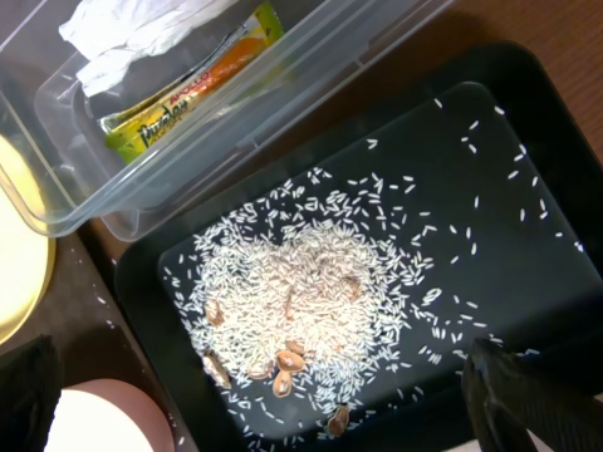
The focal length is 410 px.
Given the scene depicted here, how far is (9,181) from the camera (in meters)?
0.187

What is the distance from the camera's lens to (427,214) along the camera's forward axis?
10.26 inches

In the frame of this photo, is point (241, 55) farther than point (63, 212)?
Yes

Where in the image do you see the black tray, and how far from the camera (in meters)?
[563, 226], 0.252 meters

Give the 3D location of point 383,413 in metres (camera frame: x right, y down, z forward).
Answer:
(0.053, 0.122, 0.271)

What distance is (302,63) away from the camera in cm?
20.1

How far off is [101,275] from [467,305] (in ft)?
0.833

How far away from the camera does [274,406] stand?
28.0 cm

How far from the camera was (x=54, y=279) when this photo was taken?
0.973ft

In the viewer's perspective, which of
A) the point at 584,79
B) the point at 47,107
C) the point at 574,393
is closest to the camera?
the point at 574,393

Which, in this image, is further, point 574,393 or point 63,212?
point 63,212

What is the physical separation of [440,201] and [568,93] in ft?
0.299

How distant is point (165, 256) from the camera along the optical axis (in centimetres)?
28.5

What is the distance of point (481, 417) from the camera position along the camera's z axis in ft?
0.306

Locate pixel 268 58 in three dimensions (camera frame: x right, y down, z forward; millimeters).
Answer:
(-14, -71, 171)

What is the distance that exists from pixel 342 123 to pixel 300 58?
6.6 cm

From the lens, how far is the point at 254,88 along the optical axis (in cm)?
18.4

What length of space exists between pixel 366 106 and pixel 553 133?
10.2cm
